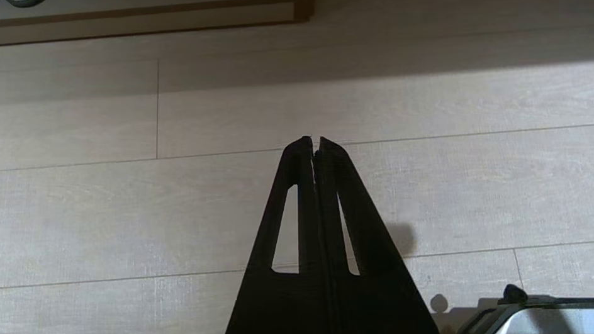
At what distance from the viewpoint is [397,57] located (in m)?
0.754

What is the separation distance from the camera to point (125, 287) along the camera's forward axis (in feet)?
2.058

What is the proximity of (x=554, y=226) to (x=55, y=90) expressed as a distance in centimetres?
88.8

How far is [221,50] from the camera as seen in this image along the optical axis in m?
0.754

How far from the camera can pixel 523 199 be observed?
2.244 ft

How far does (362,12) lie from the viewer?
78.0 centimetres

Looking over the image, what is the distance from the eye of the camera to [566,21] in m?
0.779

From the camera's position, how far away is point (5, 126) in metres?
0.702

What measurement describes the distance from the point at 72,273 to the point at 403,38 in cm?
70.2

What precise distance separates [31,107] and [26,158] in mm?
96

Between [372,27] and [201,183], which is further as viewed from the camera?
[372,27]

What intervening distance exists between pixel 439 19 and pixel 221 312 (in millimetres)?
648

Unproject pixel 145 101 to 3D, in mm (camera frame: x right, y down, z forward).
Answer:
(-273, -118, 721)

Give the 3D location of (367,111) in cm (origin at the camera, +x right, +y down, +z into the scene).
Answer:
(12.2, -9.8, 72.3)

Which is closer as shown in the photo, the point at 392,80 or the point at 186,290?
the point at 186,290

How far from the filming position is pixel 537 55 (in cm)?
75.9

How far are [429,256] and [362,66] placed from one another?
350mm

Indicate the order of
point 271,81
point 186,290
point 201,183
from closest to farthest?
point 186,290 < point 201,183 < point 271,81

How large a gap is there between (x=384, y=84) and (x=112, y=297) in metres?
0.579

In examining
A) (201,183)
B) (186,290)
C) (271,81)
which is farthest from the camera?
(271,81)

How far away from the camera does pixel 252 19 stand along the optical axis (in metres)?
0.750

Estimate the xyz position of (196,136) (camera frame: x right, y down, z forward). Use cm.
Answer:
(-17.6, -5.5, 70.5)

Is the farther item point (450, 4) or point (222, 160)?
point (450, 4)
